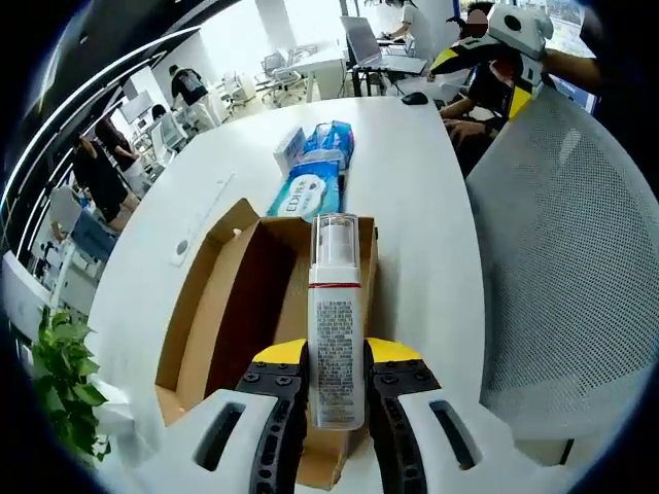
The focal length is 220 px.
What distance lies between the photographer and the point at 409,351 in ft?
0.292

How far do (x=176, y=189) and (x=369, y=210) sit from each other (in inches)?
26.46

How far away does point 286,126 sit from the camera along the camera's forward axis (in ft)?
2.079

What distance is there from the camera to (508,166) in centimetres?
25.2

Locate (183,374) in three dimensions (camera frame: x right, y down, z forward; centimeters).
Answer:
(-23.4, 19.6, 22.4)

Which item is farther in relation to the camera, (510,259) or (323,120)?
(323,120)

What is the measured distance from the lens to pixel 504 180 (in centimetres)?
26.5

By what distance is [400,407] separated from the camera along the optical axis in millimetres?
53

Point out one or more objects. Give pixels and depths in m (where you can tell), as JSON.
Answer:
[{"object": "open brown shoe box", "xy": [233, 308], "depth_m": 0.225}, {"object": "table", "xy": [421, 196], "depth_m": 0.363}, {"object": "white pump bottle", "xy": [336, 318], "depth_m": 0.101}, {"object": "grey mesh chair", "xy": [567, 267]}]

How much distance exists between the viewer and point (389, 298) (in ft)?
0.911

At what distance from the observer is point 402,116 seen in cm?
54.1

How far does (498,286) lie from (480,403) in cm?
17.3

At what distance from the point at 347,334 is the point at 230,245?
300mm

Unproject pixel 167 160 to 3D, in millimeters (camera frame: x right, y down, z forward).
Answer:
(-1999, -1001, 1818)

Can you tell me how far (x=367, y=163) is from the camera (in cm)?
43.8

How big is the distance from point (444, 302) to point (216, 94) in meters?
4.308

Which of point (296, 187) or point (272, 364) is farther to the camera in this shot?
point (296, 187)

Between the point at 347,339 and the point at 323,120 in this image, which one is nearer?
the point at 347,339
